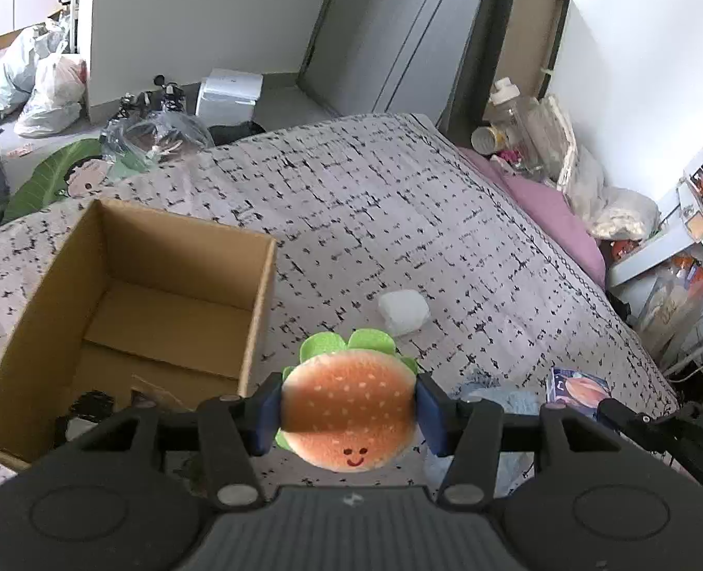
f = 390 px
real distance the burger plush at (348, 418) to the cardboard box at (138, 301) = 25.8 cm.
farther object (the burger plush at (348, 418) | the cardboard box at (138, 301)) = The cardboard box.
sensor-to-bed at (408, 213) distance = 48.2 cm.
distance between point (211, 11) and the bed at (408, 213) = 112.3 cm.
